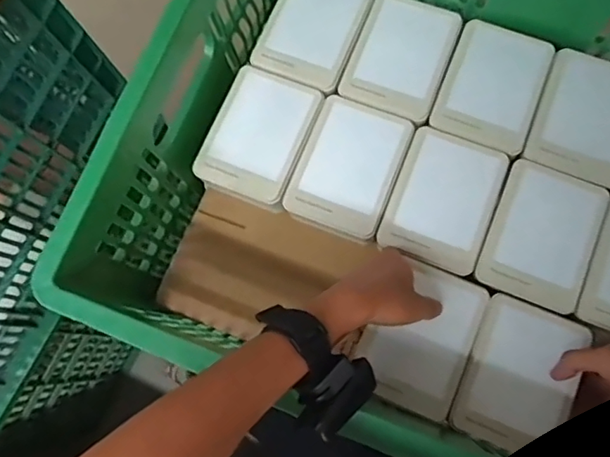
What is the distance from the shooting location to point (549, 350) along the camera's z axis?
48.2 centimetres

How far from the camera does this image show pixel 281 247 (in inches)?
23.09

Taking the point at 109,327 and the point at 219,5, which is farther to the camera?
the point at 219,5

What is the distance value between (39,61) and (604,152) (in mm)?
643

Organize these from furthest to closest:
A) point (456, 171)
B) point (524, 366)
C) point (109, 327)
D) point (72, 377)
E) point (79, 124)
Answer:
point (72, 377) > point (79, 124) > point (456, 171) > point (524, 366) > point (109, 327)

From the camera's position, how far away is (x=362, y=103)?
56.7 cm

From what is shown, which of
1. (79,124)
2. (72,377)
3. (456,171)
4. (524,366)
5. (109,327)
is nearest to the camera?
(109,327)

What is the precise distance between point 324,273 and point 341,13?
0.293 meters

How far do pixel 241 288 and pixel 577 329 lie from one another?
350mm

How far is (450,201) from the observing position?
1.744 feet

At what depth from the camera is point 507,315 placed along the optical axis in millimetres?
501

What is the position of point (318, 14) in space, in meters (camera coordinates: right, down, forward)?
(0.015, -0.241, 0.588)

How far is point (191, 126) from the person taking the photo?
1.923 feet

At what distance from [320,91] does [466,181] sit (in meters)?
0.188

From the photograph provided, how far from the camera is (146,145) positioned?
51.4cm

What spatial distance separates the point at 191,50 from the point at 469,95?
0.954 feet

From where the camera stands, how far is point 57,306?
1.423ft

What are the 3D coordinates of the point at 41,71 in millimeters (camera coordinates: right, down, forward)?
(-312, -186, 643)

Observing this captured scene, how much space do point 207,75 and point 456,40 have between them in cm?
27.3

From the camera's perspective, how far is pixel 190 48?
1.743ft

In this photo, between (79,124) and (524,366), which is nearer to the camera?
(524,366)

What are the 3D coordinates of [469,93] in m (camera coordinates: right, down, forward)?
(0.174, -0.143, 0.541)

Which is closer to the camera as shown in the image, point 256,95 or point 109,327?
point 109,327
